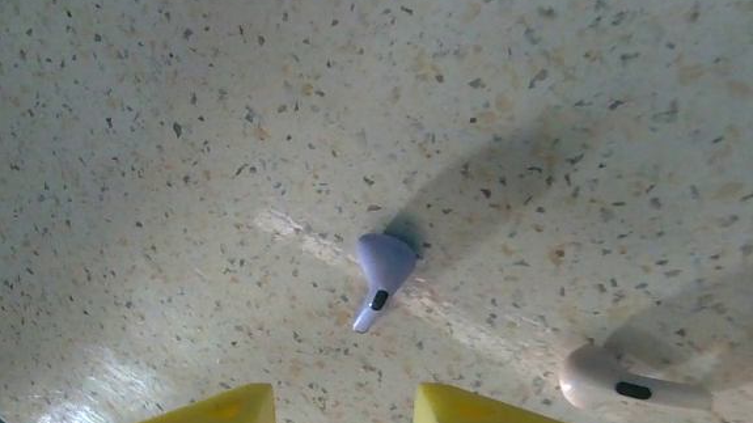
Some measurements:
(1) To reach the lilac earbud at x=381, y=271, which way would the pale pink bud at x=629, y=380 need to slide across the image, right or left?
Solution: Left.
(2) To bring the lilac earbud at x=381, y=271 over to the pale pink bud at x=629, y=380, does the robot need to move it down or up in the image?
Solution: Down.
